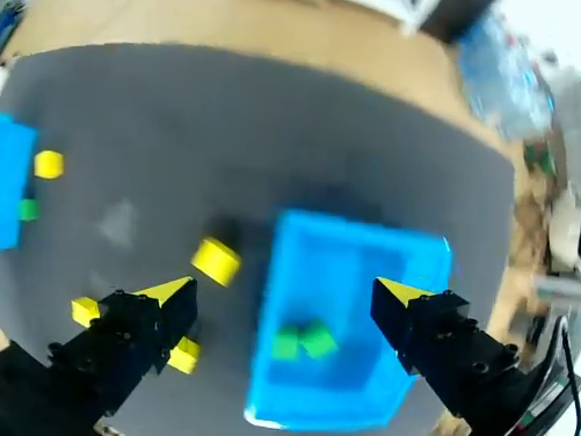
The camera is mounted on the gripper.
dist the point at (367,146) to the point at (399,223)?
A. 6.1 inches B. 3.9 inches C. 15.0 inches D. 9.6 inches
B
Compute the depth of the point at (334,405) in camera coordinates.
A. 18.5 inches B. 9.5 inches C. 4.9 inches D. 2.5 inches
B
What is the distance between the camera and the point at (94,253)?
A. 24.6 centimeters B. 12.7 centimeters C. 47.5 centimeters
A
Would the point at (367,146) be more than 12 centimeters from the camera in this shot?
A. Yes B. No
A
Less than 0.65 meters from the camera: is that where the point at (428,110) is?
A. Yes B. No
A
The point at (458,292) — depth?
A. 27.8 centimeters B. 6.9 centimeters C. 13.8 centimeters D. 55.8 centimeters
A
